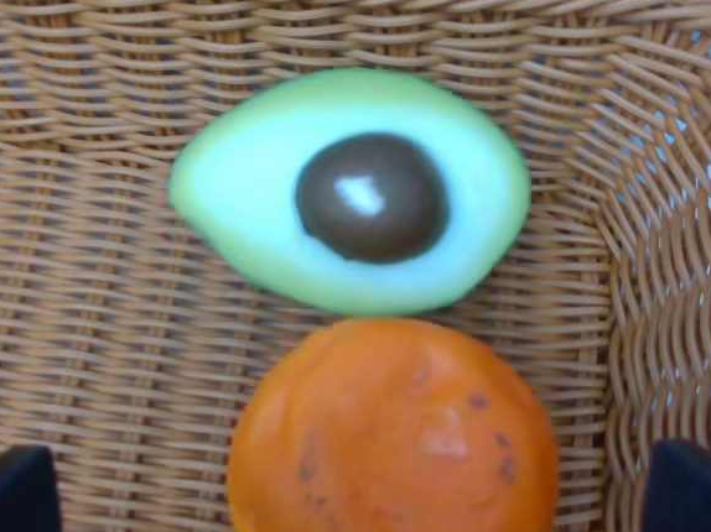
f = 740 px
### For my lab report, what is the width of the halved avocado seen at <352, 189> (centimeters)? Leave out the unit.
7.5

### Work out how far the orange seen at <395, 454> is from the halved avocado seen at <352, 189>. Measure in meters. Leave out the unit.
0.063

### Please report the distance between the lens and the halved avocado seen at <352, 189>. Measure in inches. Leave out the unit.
7.0

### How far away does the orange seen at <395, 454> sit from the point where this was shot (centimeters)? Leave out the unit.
15.2

